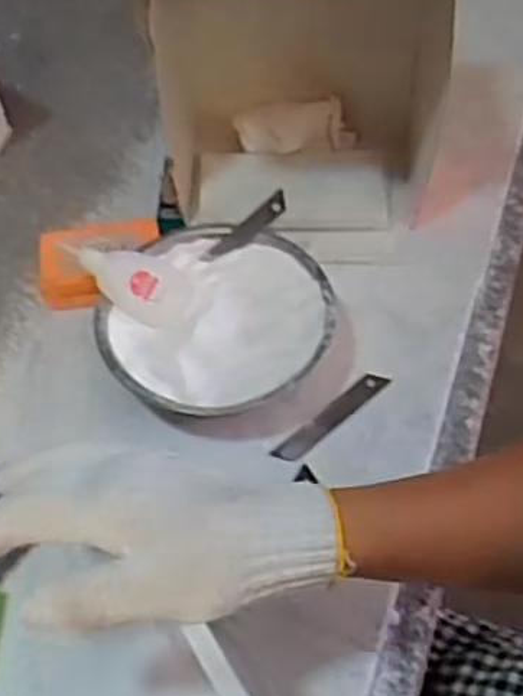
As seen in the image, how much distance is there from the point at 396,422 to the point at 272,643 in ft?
0.585

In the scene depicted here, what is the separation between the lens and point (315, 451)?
23.85 inches

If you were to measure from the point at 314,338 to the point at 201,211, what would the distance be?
0.619ft

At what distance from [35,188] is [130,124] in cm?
11.2

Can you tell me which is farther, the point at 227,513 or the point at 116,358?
the point at 116,358

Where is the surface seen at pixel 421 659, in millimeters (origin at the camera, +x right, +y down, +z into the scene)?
(95, 187, 543)

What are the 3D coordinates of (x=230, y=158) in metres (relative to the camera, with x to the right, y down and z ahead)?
(-0.026, -0.159, 0.734)

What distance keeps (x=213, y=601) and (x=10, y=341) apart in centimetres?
35.6

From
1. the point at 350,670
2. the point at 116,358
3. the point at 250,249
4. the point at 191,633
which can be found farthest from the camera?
the point at 250,249

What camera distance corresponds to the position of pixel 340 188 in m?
0.744

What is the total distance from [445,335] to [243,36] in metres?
0.267

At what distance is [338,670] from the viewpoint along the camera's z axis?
523 mm

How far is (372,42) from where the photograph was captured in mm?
668

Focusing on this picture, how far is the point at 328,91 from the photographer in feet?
2.350

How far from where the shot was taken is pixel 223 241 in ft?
2.175

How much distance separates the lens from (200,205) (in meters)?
0.733

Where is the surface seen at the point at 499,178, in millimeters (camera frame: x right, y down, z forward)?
(204, -147, 768)

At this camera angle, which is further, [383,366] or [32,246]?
[32,246]

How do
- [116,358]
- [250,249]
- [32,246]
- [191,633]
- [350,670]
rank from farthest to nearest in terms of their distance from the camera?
1. [32,246]
2. [250,249]
3. [116,358]
4. [350,670]
5. [191,633]

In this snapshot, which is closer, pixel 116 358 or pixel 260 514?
pixel 260 514

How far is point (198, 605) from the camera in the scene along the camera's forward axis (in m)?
0.388

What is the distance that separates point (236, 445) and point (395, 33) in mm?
324

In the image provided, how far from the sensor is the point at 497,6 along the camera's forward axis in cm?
91.2
